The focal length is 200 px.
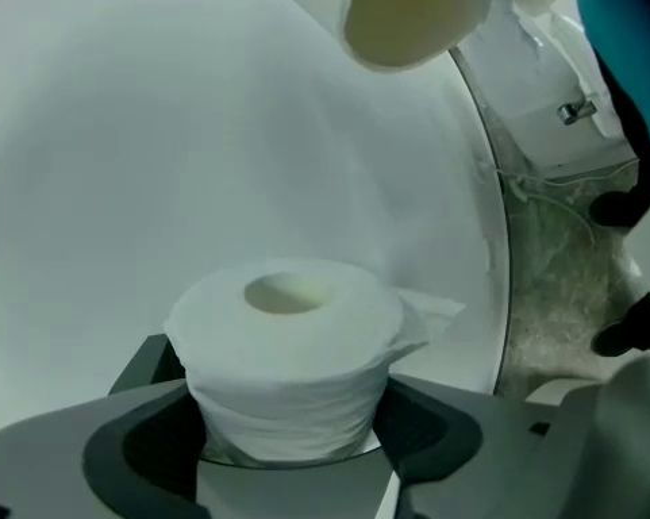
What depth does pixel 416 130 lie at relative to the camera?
244 millimetres

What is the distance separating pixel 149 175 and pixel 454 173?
1.242 feet

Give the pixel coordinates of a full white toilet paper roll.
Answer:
(289,341)

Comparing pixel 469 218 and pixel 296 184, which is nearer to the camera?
pixel 296 184

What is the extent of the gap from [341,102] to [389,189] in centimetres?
12.6

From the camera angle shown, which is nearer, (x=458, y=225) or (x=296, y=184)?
(x=296, y=184)

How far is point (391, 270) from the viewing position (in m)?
0.251

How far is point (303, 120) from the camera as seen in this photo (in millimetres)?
212

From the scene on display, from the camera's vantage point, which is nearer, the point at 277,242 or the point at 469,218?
the point at 277,242

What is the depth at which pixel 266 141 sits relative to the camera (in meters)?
0.192

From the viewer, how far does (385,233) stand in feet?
0.824

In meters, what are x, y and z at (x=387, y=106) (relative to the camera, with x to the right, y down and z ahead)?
(0.085, -0.196, 0.233)

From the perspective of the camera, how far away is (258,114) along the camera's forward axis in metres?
0.192

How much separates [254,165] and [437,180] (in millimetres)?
231

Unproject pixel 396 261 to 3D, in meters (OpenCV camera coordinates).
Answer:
(0.089, 0.002, 0.253)

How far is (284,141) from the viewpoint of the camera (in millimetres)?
200

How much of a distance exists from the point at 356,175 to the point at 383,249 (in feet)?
0.308

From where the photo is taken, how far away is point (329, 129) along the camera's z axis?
227mm
